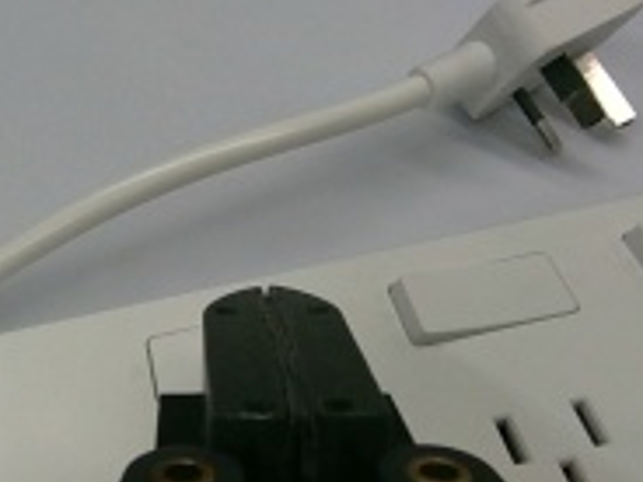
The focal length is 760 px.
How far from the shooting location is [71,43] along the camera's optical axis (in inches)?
9.14

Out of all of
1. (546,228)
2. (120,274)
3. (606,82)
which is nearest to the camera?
(546,228)

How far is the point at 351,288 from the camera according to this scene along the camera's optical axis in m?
0.14

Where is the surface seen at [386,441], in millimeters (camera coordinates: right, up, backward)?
(6, -20, -77)

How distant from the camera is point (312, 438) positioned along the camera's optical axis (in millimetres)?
75

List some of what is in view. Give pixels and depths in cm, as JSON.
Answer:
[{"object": "white power strip", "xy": [546, 445], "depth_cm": 12.1}, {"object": "plug", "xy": [553, 50], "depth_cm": 18.0}]

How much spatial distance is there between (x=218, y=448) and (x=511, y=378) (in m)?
0.07

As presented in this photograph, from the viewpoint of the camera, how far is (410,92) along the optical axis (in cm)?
18.0

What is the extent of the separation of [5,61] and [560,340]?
0.18 meters

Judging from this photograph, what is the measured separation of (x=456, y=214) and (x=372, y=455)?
0.382 ft

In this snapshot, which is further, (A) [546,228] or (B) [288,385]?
(A) [546,228]

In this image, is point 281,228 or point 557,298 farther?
point 281,228

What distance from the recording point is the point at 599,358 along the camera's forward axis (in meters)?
0.13

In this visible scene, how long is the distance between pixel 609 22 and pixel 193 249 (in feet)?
0.35

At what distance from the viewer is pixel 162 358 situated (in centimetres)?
12.8

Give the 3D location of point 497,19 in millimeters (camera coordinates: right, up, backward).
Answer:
(38, 49, -180)

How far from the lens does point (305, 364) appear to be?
8.5 cm

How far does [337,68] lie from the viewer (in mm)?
223
